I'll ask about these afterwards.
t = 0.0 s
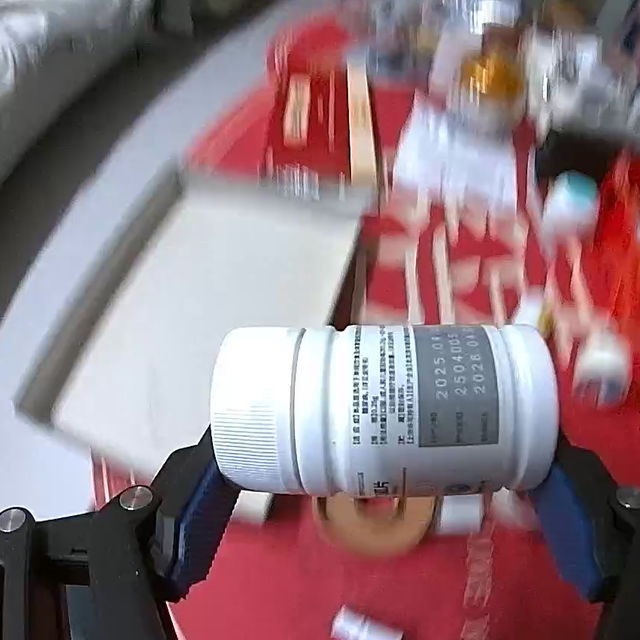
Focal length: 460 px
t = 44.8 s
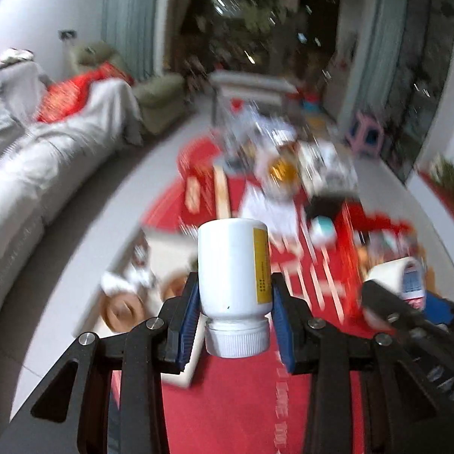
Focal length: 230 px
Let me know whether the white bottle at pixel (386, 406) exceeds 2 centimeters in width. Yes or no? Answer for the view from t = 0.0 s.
Yes

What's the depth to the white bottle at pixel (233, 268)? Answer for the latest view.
9.4 centimeters

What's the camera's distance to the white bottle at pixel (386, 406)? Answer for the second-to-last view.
8.3 centimeters

